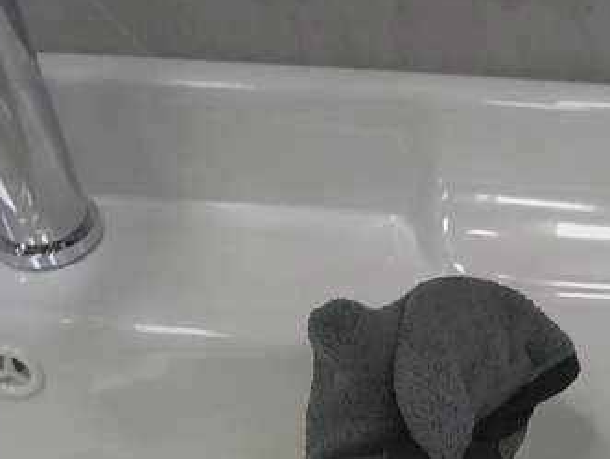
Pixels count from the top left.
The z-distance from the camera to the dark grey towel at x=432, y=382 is 180 mm.
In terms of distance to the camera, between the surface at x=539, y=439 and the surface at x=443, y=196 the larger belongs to the surface at x=443, y=196.
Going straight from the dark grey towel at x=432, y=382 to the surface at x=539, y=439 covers 114 mm.
